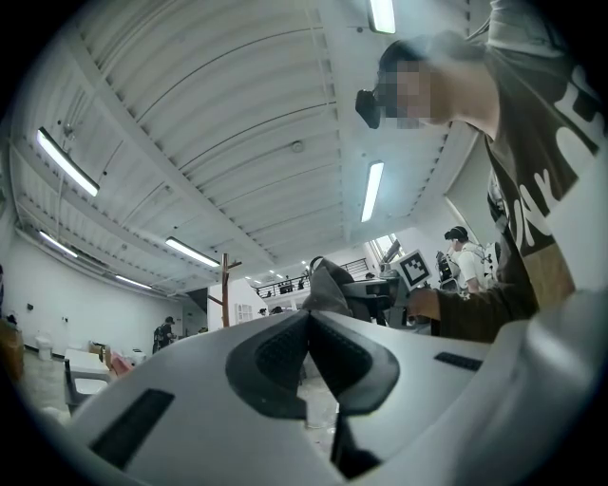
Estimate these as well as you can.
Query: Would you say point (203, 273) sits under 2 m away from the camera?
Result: no
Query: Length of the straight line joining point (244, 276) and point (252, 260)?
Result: 71.4 cm
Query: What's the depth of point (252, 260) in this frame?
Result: 350.2 cm
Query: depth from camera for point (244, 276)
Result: 382.8 cm
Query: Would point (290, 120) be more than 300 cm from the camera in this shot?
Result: no
